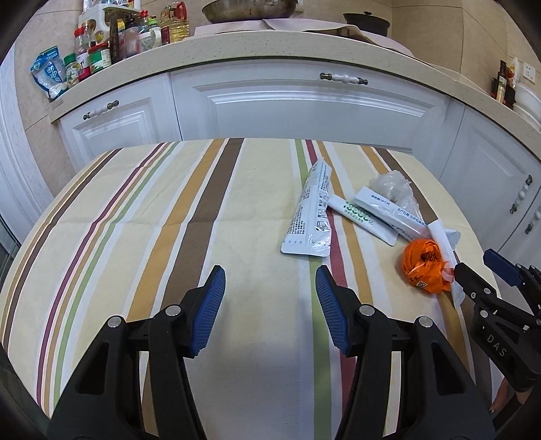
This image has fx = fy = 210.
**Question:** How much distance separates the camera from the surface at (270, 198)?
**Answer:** approximately 9.7 inches

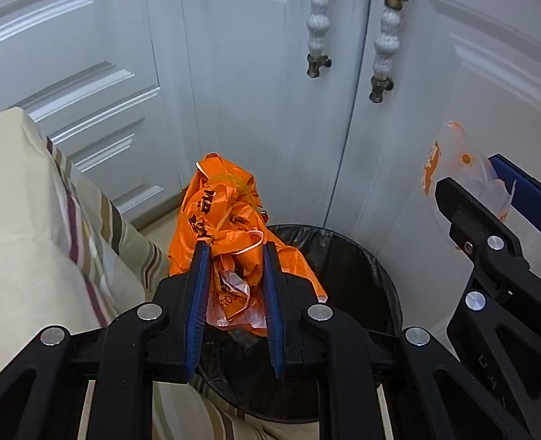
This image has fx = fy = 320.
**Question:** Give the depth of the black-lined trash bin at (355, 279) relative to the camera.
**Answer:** approximately 17.4 inches

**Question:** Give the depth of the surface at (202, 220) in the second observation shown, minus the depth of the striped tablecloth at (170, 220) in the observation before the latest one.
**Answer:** -3.5 inches

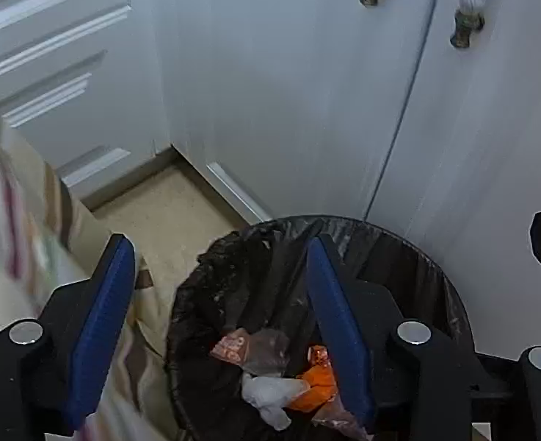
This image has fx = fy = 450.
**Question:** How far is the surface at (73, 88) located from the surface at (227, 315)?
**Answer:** approximately 15.4 inches

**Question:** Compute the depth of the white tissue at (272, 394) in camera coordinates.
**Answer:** approximately 15.7 inches

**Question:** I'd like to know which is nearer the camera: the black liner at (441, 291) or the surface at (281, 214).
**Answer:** the black liner at (441, 291)

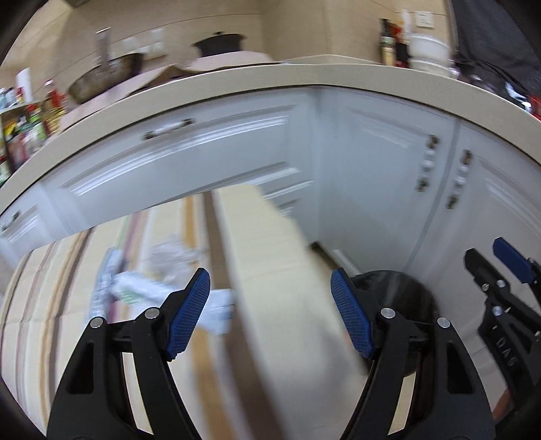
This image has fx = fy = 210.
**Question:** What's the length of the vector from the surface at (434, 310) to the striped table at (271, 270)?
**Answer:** approximately 16.8 inches

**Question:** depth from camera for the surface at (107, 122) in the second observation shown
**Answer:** approximately 21.2 inches

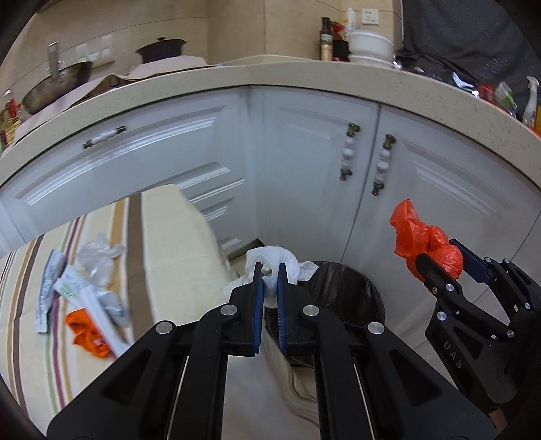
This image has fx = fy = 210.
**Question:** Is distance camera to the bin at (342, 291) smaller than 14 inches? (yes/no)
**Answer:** no

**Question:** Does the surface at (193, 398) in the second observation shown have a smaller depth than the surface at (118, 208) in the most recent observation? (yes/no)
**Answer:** yes

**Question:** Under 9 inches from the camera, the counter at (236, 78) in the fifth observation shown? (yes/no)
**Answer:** no

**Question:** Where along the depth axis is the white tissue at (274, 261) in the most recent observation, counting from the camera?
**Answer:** approximately 4.9 inches

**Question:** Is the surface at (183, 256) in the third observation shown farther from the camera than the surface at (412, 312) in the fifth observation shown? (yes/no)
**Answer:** yes

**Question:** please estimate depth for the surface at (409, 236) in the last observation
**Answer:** approximately 5.7 inches

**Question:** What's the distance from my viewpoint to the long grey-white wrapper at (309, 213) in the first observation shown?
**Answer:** approximately 7.7 inches

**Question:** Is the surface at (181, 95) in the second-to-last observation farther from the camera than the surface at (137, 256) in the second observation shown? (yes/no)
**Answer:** no

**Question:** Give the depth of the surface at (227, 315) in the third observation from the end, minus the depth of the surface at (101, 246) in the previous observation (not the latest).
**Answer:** 6.2 inches

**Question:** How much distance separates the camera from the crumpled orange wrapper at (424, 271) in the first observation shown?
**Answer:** approximately 5.6 inches

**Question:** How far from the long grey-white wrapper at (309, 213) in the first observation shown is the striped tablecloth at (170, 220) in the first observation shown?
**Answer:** approximately 6.1 inches

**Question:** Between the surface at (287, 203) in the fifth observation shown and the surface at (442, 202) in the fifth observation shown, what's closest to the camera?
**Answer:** the surface at (442, 202) in the fifth observation shown

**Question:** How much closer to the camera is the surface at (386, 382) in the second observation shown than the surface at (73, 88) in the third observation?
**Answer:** 19.8 inches

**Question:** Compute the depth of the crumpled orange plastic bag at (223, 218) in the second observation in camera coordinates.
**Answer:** approximately 5.2 inches

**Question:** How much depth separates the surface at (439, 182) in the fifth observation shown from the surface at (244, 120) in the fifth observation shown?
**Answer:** approximately 12.9 inches

